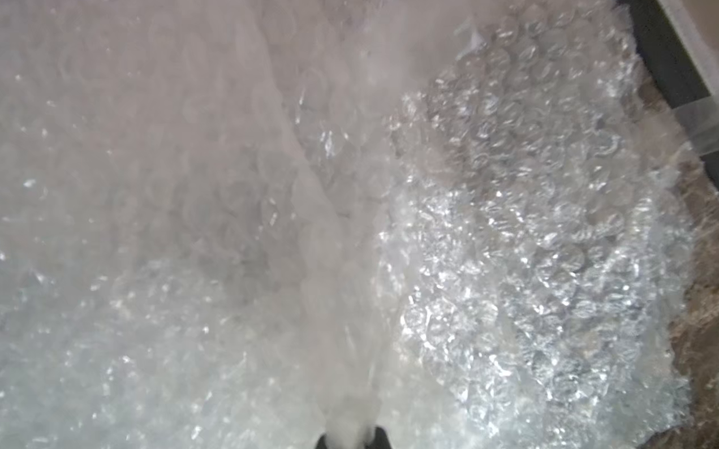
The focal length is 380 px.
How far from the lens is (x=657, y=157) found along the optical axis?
0.502 ft

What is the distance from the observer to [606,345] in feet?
0.511

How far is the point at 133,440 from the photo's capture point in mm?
126

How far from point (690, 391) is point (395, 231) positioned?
0.502ft

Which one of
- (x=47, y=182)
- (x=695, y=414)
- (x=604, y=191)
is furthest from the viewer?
(x=695, y=414)

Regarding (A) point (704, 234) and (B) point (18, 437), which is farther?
(A) point (704, 234)

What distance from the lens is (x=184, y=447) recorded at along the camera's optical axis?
129 mm

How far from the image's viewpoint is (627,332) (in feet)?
0.516

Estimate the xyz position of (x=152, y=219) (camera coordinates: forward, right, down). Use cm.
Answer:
(12.4, -6.9, -0.2)

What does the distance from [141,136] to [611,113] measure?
0.167 m

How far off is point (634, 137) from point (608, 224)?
3.3 centimetres

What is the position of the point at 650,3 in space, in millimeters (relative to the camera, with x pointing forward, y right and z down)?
(194, 144, -102)

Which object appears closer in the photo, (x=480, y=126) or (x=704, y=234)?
(x=480, y=126)

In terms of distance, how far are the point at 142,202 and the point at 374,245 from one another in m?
0.079

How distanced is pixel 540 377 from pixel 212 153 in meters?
0.145

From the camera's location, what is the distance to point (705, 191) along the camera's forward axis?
6.36 inches

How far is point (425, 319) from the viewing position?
14.0cm

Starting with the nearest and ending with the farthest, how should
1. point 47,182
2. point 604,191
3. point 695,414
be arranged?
point 47,182 → point 604,191 → point 695,414

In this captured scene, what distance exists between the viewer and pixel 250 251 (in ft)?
0.433

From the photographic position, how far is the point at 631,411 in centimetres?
16.4

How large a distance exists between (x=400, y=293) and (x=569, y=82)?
0.310 feet

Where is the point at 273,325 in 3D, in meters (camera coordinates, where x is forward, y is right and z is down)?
(0.135, -0.031, 0.034)

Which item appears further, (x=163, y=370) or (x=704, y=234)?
(x=704, y=234)
